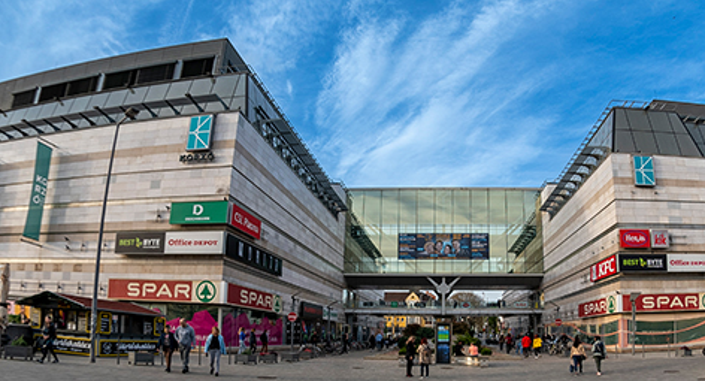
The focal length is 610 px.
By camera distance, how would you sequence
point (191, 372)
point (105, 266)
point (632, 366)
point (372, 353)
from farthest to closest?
point (372, 353)
point (105, 266)
point (632, 366)
point (191, 372)

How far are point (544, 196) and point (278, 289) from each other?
36755 millimetres

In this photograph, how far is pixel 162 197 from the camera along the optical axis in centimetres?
4309

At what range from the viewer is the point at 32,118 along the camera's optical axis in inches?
2225

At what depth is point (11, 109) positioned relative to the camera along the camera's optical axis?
58.8 meters

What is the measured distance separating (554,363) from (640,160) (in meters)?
20.5

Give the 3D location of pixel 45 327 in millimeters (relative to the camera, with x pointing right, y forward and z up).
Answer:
(-12636, 27751, -5666)

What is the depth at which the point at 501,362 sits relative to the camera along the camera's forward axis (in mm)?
37538

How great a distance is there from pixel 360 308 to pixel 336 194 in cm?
1516

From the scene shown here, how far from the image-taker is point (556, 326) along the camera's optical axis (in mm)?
62830

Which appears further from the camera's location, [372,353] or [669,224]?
[372,353]

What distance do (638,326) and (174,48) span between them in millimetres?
43442

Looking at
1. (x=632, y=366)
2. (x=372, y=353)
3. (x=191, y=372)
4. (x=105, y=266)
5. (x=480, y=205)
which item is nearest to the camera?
(x=191, y=372)

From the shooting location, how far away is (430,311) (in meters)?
68.4

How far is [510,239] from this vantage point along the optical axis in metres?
73.4

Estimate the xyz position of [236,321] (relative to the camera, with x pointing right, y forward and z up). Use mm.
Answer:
(-7586, 42934, -8764)

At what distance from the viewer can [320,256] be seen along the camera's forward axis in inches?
2589

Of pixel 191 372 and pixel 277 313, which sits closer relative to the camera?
pixel 191 372

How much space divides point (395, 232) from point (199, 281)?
3753 cm

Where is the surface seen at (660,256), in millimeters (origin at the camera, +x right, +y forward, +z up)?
(23551, 44374, -5090)

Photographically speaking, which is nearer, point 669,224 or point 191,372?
point 191,372

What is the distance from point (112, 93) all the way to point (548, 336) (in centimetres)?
4430

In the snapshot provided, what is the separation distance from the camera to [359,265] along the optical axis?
7932cm
